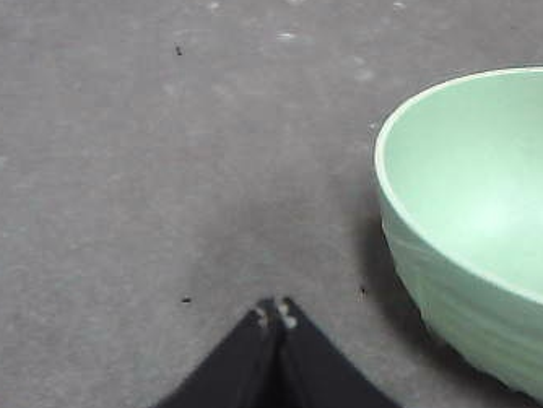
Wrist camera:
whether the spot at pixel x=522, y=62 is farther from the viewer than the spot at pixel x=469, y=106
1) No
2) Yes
2

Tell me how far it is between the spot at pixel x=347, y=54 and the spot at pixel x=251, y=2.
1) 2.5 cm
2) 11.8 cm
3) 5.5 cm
2

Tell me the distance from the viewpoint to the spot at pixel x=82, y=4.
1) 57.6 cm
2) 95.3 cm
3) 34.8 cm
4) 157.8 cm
1

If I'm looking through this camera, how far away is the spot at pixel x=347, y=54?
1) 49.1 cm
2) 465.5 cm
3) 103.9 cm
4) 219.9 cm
1

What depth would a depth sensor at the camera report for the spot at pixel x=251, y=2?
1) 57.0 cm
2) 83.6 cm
1

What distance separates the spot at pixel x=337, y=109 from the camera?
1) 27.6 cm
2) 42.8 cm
2

